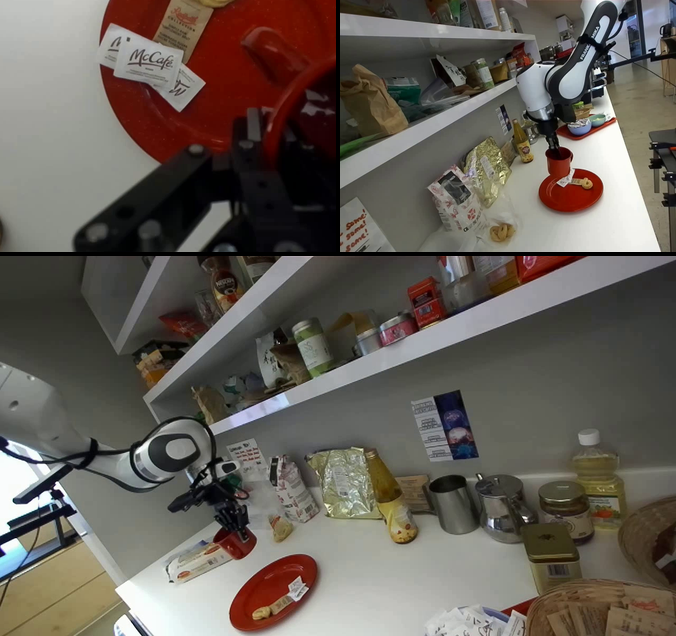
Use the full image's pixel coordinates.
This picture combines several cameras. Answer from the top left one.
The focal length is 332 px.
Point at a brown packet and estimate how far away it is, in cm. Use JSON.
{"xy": [184, 24], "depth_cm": 33.5}
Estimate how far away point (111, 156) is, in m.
0.390
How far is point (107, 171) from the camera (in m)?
0.397
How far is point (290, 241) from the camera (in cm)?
7.5
